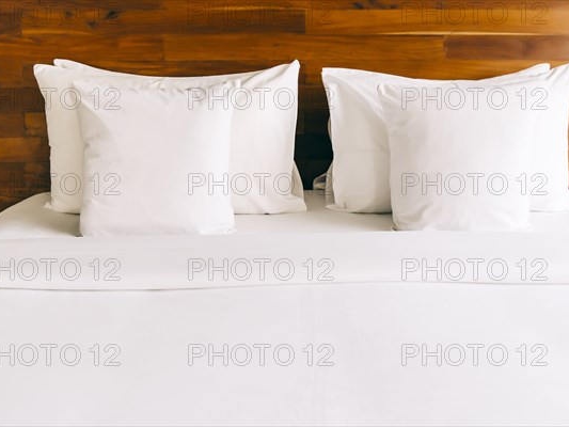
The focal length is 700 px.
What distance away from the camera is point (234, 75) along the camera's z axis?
8.20 ft

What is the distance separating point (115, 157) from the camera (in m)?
2.08

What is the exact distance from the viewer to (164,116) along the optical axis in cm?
210

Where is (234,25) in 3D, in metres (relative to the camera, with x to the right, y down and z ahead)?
(-0.19, -0.72, 2.66)

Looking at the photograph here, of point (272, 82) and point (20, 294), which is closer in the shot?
point (20, 294)

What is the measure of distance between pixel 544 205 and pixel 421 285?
860 millimetres

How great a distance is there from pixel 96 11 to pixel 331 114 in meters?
1.00

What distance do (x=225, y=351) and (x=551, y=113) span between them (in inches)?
58.9

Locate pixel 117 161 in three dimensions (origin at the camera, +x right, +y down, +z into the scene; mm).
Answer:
(-493, -153, 2070)

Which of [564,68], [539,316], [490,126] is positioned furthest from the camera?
[564,68]

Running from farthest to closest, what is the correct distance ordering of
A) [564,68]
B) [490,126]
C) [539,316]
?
[564,68] → [490,126] → [539,316]

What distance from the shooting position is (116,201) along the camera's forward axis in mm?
2062

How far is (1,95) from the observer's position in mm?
2714

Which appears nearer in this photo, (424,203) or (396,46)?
(424,203)

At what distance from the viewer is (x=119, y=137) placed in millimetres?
2082

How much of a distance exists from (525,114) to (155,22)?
1410mm

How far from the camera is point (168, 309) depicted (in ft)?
5.34

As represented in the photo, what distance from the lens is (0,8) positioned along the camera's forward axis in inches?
105

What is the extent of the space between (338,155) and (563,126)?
79cm

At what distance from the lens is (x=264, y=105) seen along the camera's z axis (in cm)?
237

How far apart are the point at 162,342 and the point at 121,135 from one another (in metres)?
0.83

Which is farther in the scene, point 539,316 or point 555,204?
point 555,204

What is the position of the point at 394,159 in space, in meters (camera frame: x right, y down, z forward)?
(0.35, -0.17, 2.21)
